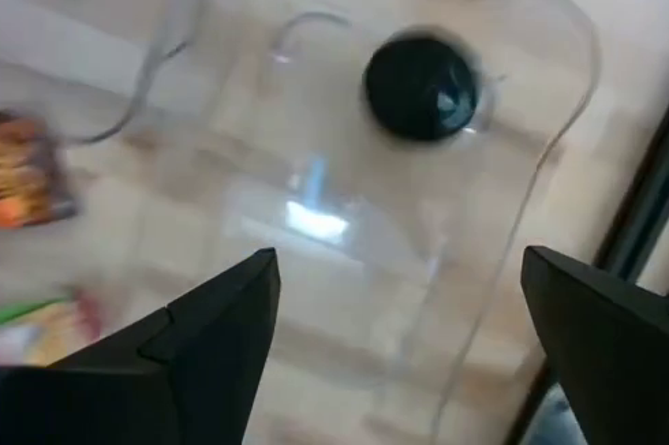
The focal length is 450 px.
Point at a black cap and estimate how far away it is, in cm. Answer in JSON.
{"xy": [422, 86], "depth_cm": 16.8}
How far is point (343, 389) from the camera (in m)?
0.305
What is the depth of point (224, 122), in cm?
28.5
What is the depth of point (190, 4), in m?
0.277
